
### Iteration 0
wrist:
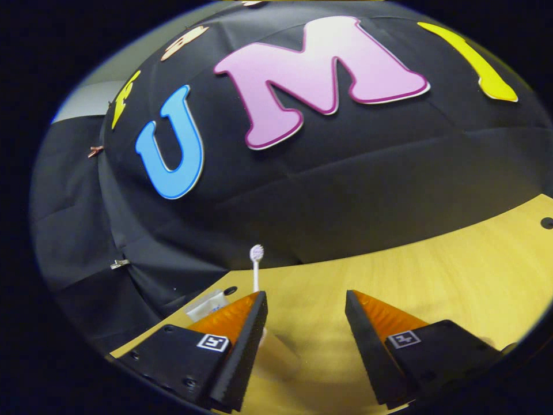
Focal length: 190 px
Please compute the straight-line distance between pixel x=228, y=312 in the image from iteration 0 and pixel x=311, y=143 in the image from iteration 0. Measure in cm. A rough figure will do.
31 cm

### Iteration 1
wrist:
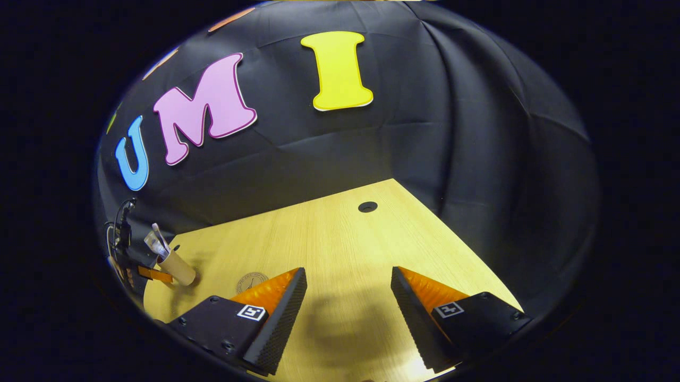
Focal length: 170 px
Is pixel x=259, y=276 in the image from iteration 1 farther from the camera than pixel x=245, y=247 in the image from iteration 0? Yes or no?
no
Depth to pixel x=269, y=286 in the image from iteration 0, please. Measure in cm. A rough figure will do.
42 cm
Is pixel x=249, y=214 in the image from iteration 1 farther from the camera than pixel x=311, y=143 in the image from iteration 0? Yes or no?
yes
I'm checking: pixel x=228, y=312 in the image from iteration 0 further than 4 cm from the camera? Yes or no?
yes
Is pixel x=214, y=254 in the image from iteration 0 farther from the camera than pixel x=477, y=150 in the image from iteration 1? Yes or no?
yes
